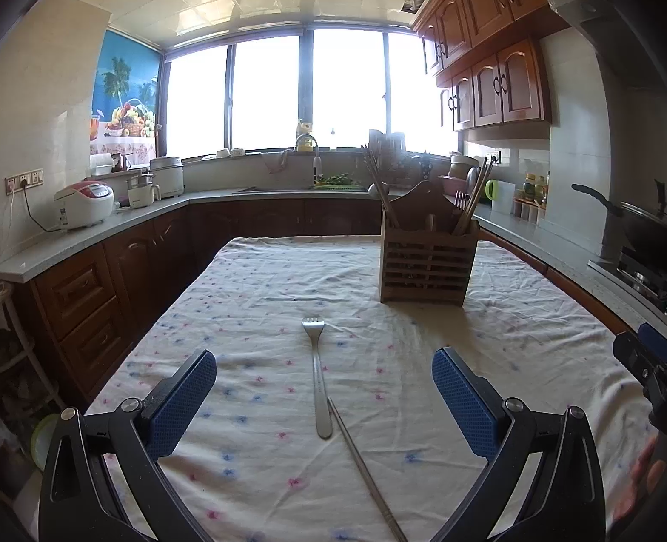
From this vantage point, how far off is the point at (x=125, y=223)? Tell me briefly.
Answer:
Looks like 829 millimeters.
From this vantage point, how far off is the point at (x=352, y=331)? Tell me briefly.
Answer:
Looks like 324 millimeters.
From this vantage point, how far off is the point at (x=255, y=349)? Tell me briefly.
Answer:
Looks like 284 millimeters.
From this vantage point, how far off is the point at (x=229, y=64)? Tell me briefly.
Answer:
Looks like 1592 millimeters.
